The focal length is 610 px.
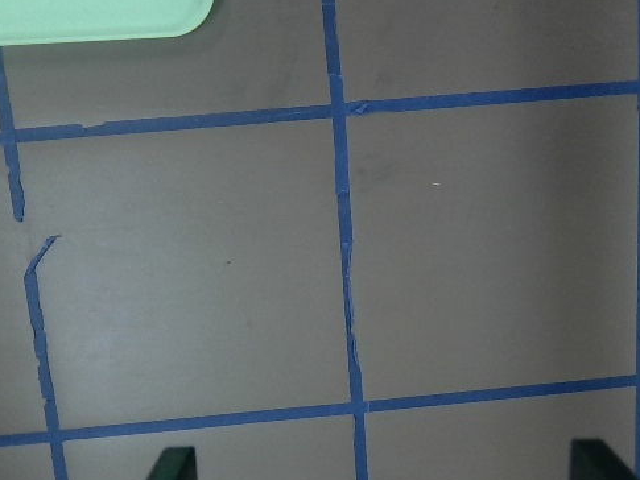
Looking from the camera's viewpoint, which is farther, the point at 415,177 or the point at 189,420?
the point at 189,420

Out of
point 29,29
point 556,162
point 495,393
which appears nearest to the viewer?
point 29,29

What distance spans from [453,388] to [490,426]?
1.87 inches

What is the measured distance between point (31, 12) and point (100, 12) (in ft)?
0.158

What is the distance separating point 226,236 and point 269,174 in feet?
0.190

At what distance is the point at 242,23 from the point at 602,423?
17.00 inches

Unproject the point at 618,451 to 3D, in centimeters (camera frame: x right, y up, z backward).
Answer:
(25.3, -18.0, -51.4)

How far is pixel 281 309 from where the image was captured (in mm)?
481

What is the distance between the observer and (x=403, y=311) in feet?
1.589

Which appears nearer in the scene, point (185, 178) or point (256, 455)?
point (185, 178)

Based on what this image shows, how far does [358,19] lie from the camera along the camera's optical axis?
0.442 metres

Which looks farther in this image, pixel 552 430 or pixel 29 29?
pixel 552 430

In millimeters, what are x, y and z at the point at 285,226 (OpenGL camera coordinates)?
(-26, 11, -468)

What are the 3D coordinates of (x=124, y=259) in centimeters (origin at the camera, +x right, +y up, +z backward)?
(-14.8, -1.5, -46.9)

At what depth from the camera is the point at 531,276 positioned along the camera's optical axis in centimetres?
48.2

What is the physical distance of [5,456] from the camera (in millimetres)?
497

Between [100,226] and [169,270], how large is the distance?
0.061 m

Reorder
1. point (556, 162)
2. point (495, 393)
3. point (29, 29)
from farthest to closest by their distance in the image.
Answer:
point (495, 393) → point (556, 162) → point (29, 29)

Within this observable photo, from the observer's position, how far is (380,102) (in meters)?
0.454

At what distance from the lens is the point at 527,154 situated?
464mm

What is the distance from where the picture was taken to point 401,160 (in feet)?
1.516

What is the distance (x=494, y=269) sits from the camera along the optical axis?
0.480 metres

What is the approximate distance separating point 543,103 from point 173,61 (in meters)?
0.275
